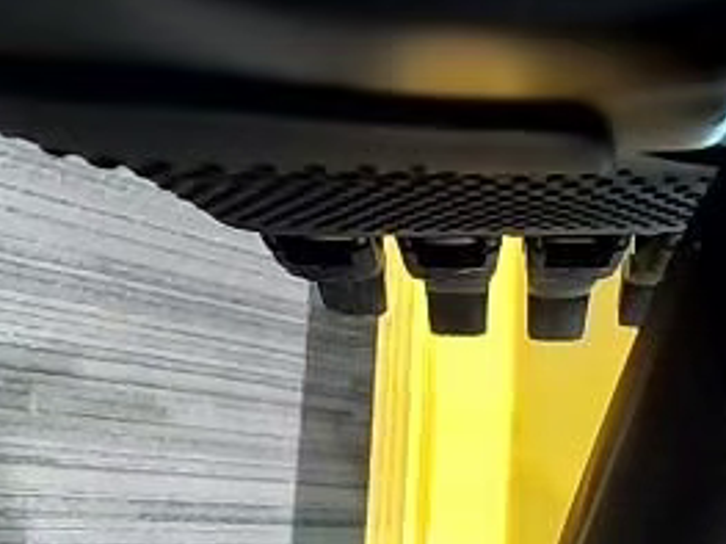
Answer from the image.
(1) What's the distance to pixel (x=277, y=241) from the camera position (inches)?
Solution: 5.5 in
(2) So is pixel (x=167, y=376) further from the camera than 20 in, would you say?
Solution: yep
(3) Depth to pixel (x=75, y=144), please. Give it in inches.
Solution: 2.8 in
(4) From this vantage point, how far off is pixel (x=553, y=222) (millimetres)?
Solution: 96 mm
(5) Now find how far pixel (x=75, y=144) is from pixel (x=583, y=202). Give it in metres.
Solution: 0.047 m
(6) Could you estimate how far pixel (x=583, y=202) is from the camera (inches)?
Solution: 3.4 in
